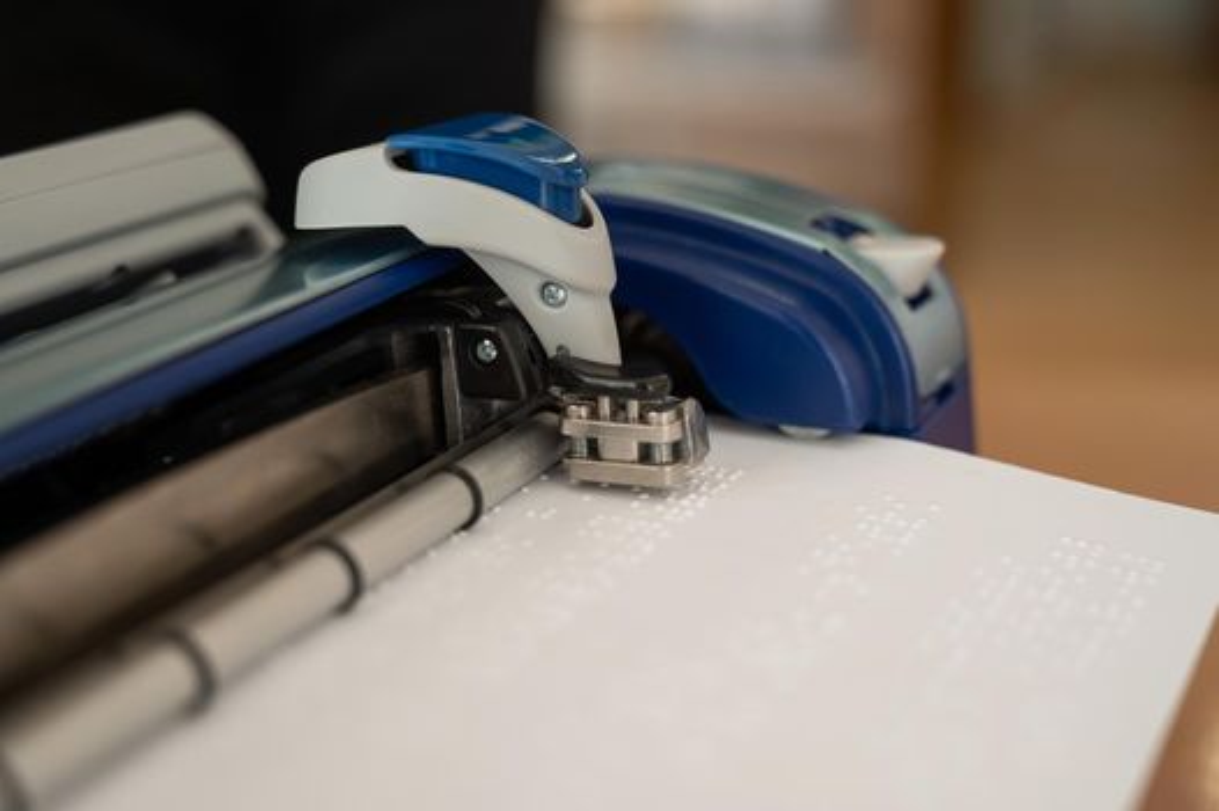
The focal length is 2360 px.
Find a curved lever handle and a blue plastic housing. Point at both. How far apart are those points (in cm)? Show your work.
Curved lever handle: at (487, 216), depth: about 49.7 cm
Blue plastic housing: at (775, 325), depth: about 52.9 cm
Gap in the image plane: about 6.7 cm
Depth gap = 52.9 - 49.7 = 3.2 cm
Distance = sqrt(gap in the image plane^2 + depth gap^2) = sqrt(6.7^2 + 3.2^2) = 7.4 cm
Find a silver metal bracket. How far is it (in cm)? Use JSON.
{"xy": [633, 439], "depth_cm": 49.9}
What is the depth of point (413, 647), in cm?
44.0
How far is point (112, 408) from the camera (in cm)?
42.2
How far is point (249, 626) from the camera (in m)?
0.422
